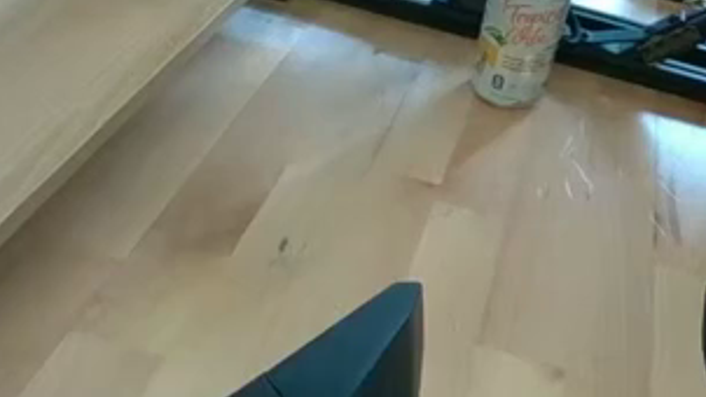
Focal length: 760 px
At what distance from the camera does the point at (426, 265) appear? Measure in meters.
0.43 m
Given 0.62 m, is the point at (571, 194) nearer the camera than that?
Yes
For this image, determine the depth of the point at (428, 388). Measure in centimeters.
37 cm
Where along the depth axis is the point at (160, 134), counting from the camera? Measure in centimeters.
49 cm
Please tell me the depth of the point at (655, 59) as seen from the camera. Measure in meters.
0.58 m
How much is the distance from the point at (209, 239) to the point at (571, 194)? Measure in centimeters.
23 cm
